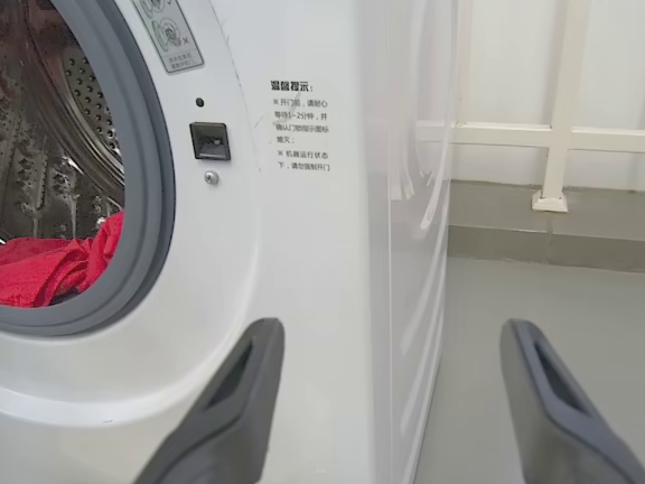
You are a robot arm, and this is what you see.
* **depth order the spot at pixel (357,5) vs the spot at pixel (0,280) - farther:** The spot at pixel (0,280)
* **the spot at pixel (170,325)/the spot at pixel (121,15) farther from lens:** The spot at pixel (170,325)
* **camera range to the spot at pixel (384,418):** 0.388m
